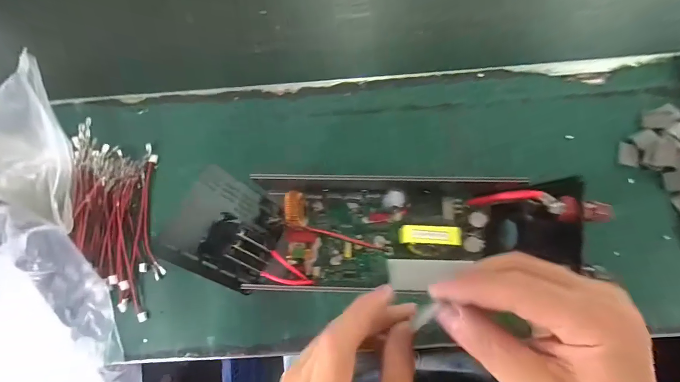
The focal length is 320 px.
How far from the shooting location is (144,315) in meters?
0.318

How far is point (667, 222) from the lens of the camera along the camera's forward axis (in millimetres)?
317

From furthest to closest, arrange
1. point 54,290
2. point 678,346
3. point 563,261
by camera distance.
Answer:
point 678,346, point 54,290, point 563,261

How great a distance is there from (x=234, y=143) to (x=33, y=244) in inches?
7.74

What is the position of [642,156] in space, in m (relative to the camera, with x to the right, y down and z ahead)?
(0.311, -0.035, 0.326)

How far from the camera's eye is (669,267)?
0.311 metres

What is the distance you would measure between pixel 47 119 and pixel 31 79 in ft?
0.151

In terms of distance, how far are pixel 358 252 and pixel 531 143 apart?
0.224 m

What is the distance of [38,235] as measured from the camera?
0.283 meters

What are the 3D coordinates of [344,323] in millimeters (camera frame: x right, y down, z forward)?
(3, 75, 179)

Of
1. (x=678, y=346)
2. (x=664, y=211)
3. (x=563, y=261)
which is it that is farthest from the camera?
(x=678, y=346)

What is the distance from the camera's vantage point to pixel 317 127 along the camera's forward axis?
1.148 feet

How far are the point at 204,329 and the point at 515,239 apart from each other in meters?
0.303

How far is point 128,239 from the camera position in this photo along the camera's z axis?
1.084ft

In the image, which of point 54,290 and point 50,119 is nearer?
point 54,290

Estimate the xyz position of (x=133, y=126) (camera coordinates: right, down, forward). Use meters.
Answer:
(-0.230, -0.072, 0.354)

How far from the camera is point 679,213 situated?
316 mm

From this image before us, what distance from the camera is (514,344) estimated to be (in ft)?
0.533

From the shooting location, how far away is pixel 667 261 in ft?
1.021

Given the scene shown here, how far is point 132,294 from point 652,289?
515mm

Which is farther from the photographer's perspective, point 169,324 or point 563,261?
point 169,324

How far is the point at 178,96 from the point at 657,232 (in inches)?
20.76

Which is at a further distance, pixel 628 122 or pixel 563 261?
pixel 628 122
